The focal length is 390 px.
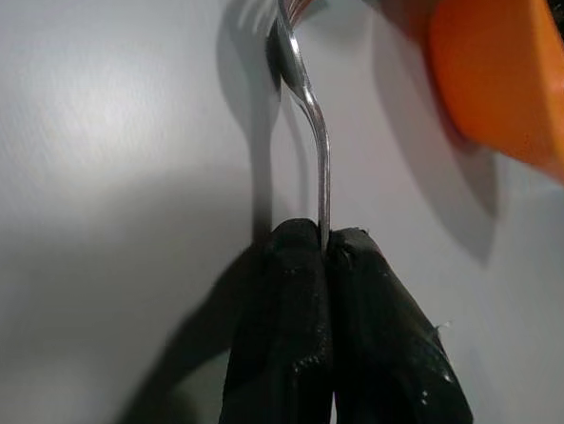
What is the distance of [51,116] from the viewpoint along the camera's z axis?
0.074 m

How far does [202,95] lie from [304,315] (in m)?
0.063

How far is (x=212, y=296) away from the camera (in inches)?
3.59

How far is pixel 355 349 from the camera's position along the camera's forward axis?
6.3 cm

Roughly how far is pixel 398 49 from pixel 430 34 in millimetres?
36

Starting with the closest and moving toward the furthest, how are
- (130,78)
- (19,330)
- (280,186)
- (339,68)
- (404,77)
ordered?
(19,330), (130,78), (280,186), (339,68), (404,77)

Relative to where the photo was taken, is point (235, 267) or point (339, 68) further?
point (339, 68)

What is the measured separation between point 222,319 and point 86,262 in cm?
3.3

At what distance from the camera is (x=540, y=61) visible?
14.6 cm

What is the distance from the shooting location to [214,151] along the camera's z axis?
98 mm

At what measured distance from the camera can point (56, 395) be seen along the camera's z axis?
69 millimetres

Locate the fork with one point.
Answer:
(301,95)

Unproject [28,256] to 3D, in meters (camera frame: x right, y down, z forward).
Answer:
(-0.045, 0.008, 0.069)

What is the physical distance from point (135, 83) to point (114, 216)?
3.1 cm

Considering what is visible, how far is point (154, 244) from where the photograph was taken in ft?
0.276

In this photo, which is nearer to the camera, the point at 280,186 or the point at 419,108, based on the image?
the point at 280,186

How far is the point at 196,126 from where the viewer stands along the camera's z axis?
9.6cm

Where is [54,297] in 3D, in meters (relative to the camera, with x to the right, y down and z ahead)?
(-0.041, 0.015, 0.070)
